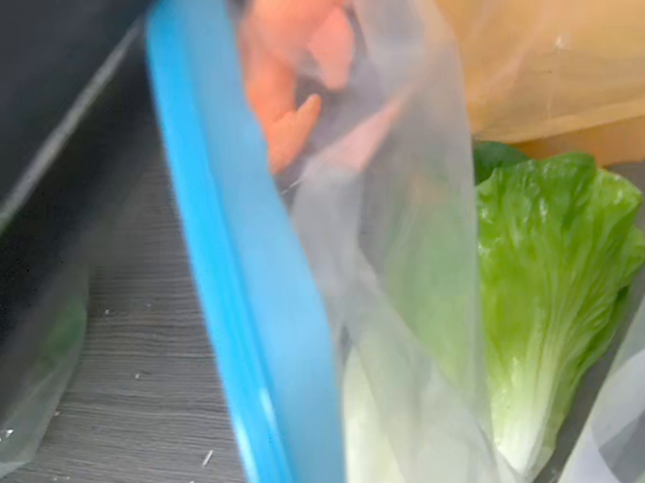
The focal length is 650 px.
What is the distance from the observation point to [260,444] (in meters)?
0.071

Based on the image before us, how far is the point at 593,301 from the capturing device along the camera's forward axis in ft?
0.903

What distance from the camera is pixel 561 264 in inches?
10.62

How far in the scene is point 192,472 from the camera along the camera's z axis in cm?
37.9

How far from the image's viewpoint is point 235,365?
0.072 metres

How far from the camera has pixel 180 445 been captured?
1.277 ft

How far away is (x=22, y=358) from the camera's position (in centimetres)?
7.9
